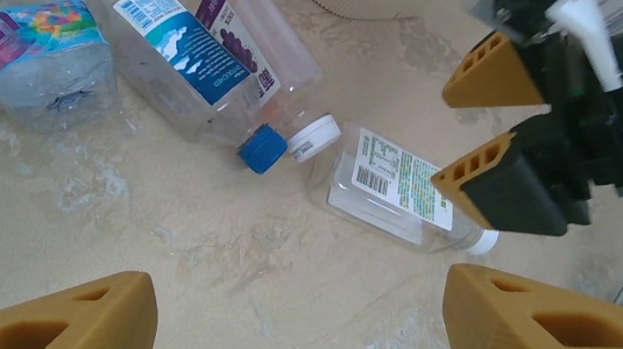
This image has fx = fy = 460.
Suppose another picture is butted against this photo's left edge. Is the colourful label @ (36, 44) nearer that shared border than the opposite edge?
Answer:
Yes.
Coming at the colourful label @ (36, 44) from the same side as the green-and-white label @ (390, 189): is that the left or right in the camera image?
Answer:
Right.
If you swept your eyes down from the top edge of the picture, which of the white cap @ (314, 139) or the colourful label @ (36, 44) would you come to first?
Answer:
The colourful label.
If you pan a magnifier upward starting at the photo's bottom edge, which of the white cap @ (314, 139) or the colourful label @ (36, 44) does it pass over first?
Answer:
The white cap.
